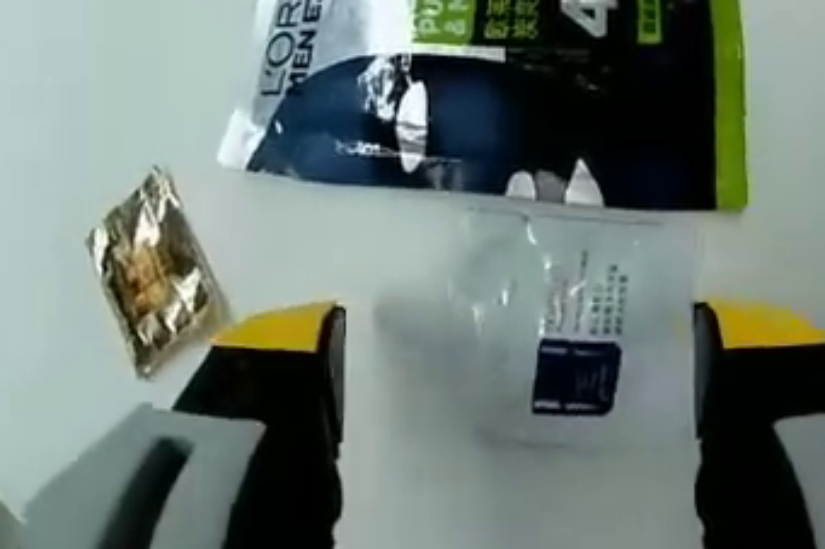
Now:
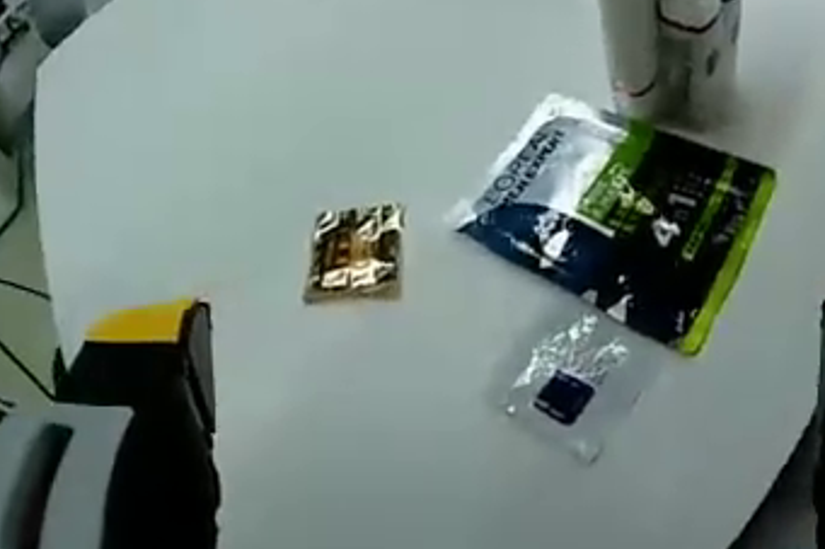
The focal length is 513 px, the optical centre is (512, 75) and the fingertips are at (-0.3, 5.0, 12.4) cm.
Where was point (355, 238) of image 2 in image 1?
[137, 255]
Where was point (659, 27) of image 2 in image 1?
out of view
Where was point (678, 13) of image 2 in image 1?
out of view
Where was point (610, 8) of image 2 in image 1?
out of view
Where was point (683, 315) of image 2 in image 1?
[693, 146]
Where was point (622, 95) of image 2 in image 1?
out of view
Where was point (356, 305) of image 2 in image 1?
[194, 365]
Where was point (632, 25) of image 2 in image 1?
out of view
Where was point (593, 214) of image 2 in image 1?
[450, 31]
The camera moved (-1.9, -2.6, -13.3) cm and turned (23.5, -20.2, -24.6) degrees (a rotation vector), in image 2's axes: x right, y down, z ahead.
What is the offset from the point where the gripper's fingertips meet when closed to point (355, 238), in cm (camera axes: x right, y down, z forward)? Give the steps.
Same point in image 1: (137, 255)
Lens distortion: too large to triangulate
Depth ~ 29.5 cm
Right of the camera ~ -9.7 cm
Down from the camera ~ 10.1 cm
From the fingertips = (right, down, depth) - fingertips = (-9.7, 10.1, 29.5) - (-0.3, 5.0, 12.4) = (-9.4, 5.1, 17.1) cm
If I closed now, would that point be between the fingertips? no
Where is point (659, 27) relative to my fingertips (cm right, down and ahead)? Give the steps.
Same point in image 1: out of view, so can't triangulate
Depth ~ 26.4 cm
Right of the camera ~ 7.8 cm
Down from the camera ~ -2.5 cm
From the fingertips = (right, down, depth) - fingertips = (7.8, -2.5, 26.4) - (-0.3, 5.0, 12.4) = (8.1, -7.5, 14.0) cm
If I closed now, would that point be between the fingertips? no
